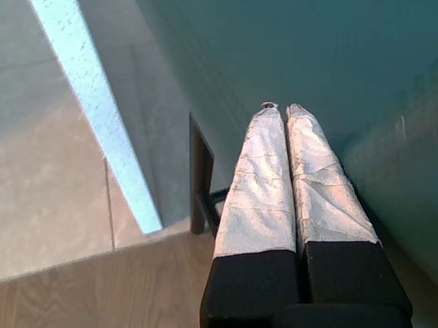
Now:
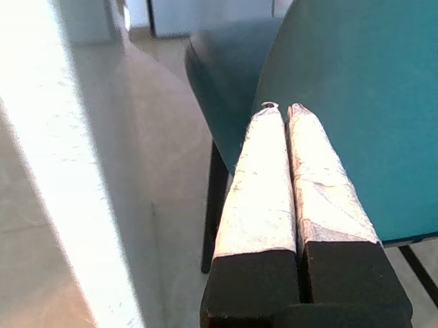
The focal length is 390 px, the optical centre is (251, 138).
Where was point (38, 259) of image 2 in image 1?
[25, 91]
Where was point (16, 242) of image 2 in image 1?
[2, 78]
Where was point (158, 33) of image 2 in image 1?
out of view
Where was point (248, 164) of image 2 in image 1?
on the gripper
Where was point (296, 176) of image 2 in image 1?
on the gripper
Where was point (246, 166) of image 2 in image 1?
on the gripper
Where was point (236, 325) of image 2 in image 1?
on the gripper
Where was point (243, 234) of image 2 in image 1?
on the gripper
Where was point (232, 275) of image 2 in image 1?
on the gripper
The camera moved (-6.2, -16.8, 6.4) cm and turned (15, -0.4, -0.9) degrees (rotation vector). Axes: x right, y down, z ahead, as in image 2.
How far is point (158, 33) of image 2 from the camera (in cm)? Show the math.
In image 1: out of view, so can't triangulate
Depth by eye ≈ 197.1 cm
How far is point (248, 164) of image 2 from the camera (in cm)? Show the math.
In image 1: it moves with the camera, so can't triangulate
Depth by eye ≈ 10.4 cm
